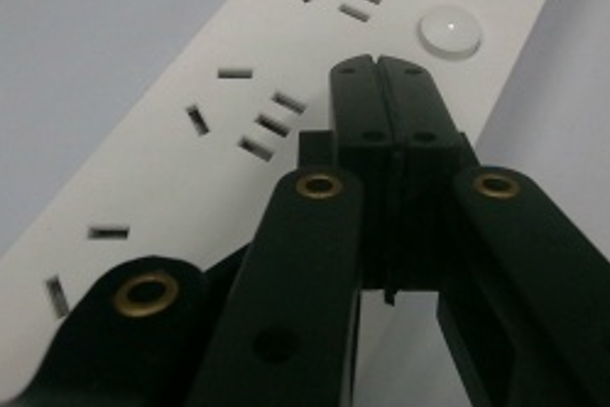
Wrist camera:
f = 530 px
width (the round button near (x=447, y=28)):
0.6 in
